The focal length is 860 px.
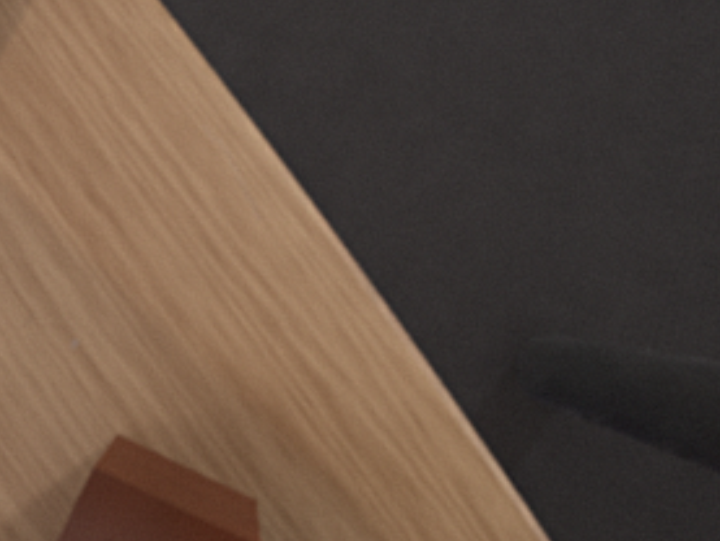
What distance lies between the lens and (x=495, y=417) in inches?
44.33

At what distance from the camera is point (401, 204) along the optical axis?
3.639ft

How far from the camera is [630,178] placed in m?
1.16

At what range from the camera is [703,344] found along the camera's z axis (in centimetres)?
117.3
